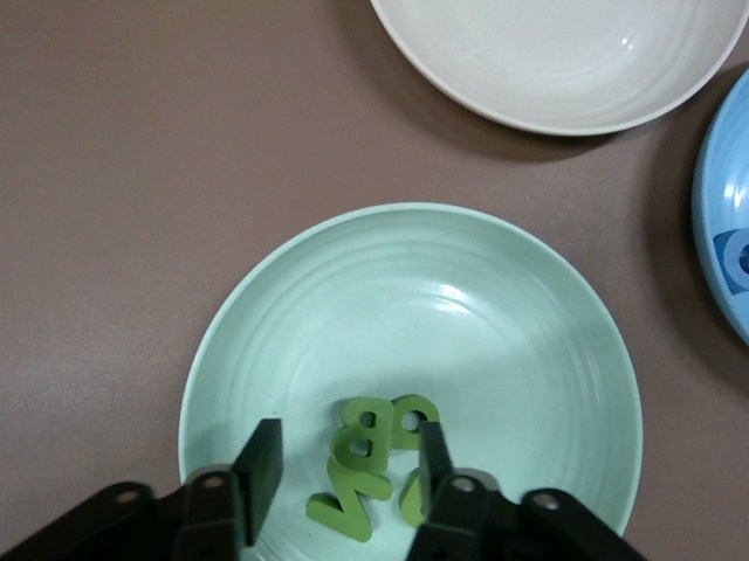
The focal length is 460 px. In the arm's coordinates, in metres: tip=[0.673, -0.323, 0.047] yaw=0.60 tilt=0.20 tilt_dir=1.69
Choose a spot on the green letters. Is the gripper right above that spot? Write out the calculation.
Green letters: pixel (371, 458)
Where the gripper would land: (347, 432)
Offset right in the picture ≈ 0.010 m
Offset up in the picture ≈ -0.012 m
Picture right, in the arm's axes = (cos(yaw), sin(yaw)) = (cos(0.60), sin(0.60)) = (0.825, 0.565)
Picture up, in the arm's axes = (-sin(yaw), cos(yaw)) = (-0.565, 0.825)
Move = offset right · picture right + offset up · picture up = 0.010 · (0.825, 0.565) + (-0.012) · (-0.565, 0.825) = (0.015, -0.004) m
New position = tip + move = (0.673, -0.323) + (0.015, -0.004) = (0.688, -0.327) m
Length of the move = √(0.015² + (-0.004)²) = 0.016 m
Lined up (within 0.02 m)? 0.016 < 0.02, so yes
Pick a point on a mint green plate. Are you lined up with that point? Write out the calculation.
Mint green plate: pixel (492, 304)
Where the gripper would land: (347, 432)
Offset right in the picture ≈ 0.070 m
Offset up in the picture ≈ 0.056 m
Picture right, in the arm's axes = (cos(yaw), sin(yaw)) = (cos(0.60), sin(0.60)) = (0.825, 0.565)
Picture up, in the arm's axes = (-sin(yaw), cos(yaw)) = (-0.565, 0.825)
Move = offset right · picture right + offset up · picture up = 0.070 · (0.825, 0.565) + 0.056 · (-0.565, 0.825) = (0.026, 0.086) m
New position = tip + move = (0.673, -0.323) + (0.026, 0.086) = (0.699, -0.237) m
Length of the move = √(0.026² + 0.086²) = 0.090 m
Lined up (within 0.02 m)? 0.090 ≥ 0.02, so no
